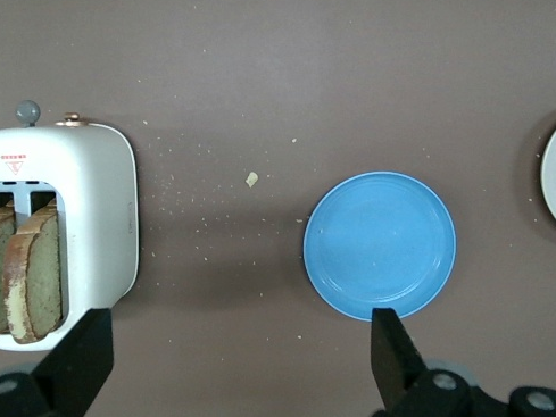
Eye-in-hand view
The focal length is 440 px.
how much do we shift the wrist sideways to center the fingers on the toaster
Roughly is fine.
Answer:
0.18 m left
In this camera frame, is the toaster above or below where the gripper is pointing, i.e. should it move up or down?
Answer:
up
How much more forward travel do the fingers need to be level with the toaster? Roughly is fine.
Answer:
~0.26 m
